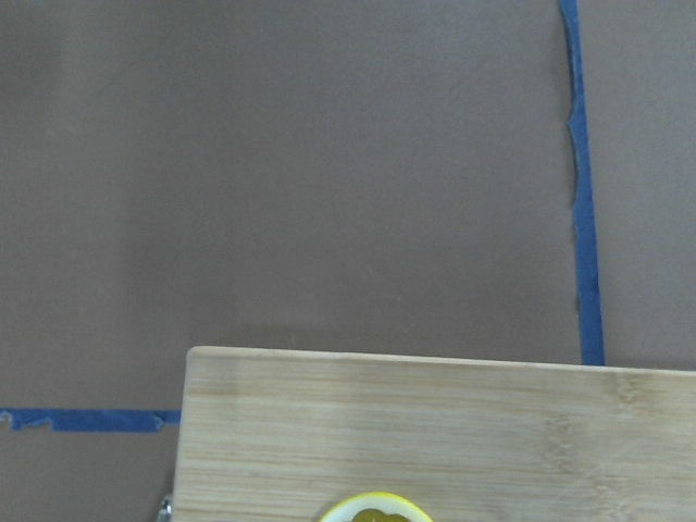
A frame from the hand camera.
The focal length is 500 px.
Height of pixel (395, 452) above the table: 1.9 cm
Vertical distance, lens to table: 23.6 cm
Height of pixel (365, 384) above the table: 1.9 cm
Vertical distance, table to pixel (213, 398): 1.9 cm
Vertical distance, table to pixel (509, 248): 0.0 cm
